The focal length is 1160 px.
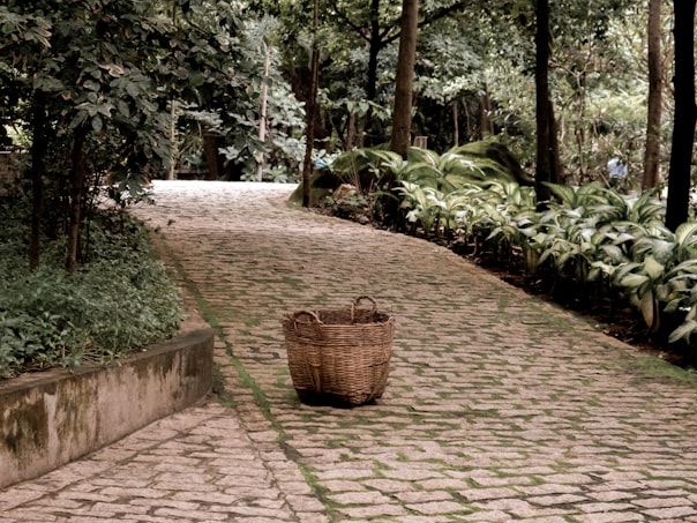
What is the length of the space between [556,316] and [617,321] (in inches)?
20.6

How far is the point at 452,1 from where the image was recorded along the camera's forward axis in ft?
58.7

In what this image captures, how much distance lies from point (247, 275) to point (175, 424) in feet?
14.2

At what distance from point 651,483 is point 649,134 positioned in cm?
943

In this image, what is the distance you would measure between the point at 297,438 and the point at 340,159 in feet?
35.5

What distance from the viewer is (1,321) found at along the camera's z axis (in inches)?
227

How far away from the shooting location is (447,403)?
7107mm

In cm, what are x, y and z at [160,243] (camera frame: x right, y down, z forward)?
(-194, -19, 1211)

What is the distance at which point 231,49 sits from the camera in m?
6.84

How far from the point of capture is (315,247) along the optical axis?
41.1 feet

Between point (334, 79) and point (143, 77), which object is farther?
point (334, 79)

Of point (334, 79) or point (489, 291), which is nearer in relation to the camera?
point (489, 291)

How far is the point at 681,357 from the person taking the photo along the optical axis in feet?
28.6

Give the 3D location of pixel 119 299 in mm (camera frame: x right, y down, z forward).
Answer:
(-1344, 223, 6888)

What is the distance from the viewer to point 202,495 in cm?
521

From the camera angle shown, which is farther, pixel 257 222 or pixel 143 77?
pixel 257 222

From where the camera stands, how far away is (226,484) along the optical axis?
5400 mm

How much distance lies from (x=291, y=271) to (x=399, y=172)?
15.4 ft

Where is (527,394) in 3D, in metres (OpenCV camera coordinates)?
(1.16, 0.86, 7.44)

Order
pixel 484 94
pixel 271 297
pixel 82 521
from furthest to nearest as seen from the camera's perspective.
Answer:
pixel 484 94 > pixel 271 297 > pixel 82 521

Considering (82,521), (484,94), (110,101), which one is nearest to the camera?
(82,521)

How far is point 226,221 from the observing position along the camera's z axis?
14.5m

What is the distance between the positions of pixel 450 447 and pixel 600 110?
1570cm
